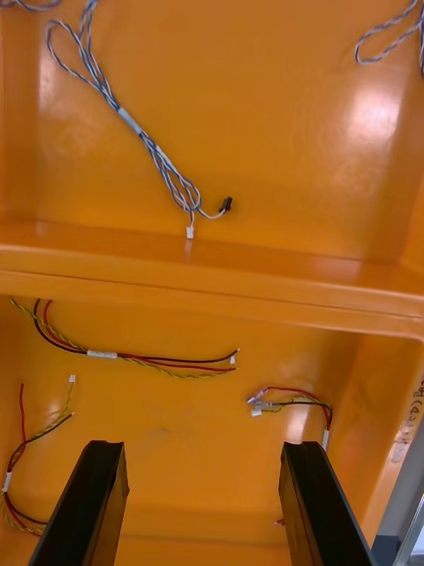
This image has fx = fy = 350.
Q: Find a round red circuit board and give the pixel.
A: I don't see any round red circuit board in this image.
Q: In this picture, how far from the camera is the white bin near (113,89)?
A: I can't spot any white bin.
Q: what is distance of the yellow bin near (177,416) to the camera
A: About 308mm.
